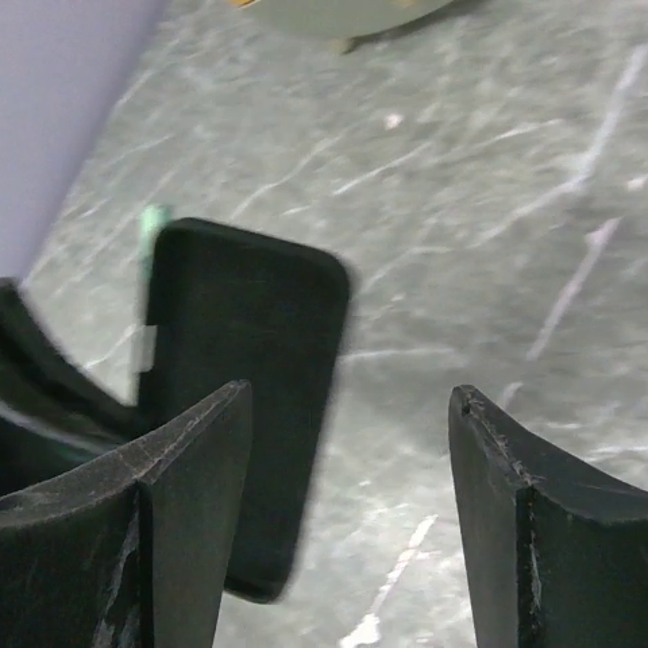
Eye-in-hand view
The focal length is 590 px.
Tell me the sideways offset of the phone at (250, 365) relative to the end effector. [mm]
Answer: 40 to the left
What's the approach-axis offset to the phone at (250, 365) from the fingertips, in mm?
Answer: 45
